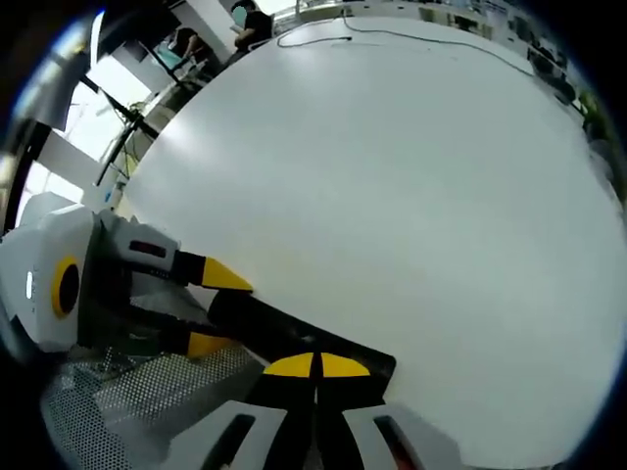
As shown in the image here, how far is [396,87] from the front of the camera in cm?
19.5

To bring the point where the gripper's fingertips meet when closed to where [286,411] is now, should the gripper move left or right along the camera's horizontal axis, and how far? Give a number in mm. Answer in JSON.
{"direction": "left", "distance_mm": 20}

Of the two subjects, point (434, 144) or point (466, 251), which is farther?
point (434, 144)

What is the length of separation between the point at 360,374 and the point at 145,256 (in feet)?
0.462

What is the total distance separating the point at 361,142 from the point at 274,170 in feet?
0.309

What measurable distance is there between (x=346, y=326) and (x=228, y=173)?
0.717 feet

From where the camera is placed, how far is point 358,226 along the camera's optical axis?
0.517 ft

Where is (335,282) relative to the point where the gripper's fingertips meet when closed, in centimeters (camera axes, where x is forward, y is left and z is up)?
(2.3, -0.5, 3.4)

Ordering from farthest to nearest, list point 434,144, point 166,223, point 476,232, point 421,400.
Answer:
1. point 166,223
2. point 434,144
3. point 476,232
4. point 421,400

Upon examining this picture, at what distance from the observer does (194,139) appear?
1.018 ft

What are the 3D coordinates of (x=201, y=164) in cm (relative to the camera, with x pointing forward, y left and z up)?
(26.3, 17.3, 13.7)

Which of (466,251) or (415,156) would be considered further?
(415,156)

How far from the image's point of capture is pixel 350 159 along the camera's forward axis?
179 mm

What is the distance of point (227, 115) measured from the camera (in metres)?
0.297

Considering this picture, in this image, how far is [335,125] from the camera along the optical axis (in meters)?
0.199

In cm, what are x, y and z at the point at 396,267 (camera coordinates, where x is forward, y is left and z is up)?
(14.0, -5.9, -1.0)

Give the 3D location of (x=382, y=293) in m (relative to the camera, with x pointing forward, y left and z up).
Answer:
(0.138, -0.048, -0.027)

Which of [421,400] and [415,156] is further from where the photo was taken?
[415,156]

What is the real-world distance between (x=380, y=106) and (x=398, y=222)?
6.24 inches

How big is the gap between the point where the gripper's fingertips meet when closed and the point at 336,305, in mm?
26

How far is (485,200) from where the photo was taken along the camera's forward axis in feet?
0.418

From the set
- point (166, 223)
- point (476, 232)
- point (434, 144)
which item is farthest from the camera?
point (166, 223)

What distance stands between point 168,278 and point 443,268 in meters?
0.192

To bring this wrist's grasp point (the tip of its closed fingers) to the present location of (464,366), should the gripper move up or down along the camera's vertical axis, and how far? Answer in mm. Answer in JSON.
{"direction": "down", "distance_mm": 25}

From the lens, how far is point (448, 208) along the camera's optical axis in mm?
138

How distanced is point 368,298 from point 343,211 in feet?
0.238

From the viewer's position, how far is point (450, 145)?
0.494 feet
